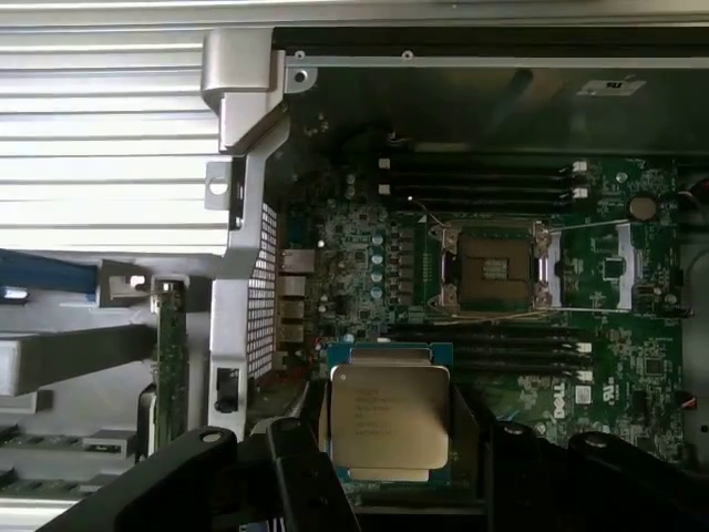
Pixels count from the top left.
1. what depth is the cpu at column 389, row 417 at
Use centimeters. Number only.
13.6
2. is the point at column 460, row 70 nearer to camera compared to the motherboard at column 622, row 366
yes
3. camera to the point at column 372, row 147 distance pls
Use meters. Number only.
0.341
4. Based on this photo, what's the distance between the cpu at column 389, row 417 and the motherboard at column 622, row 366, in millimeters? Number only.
281
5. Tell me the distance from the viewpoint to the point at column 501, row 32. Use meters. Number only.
0.200
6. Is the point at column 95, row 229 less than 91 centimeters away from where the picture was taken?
yes
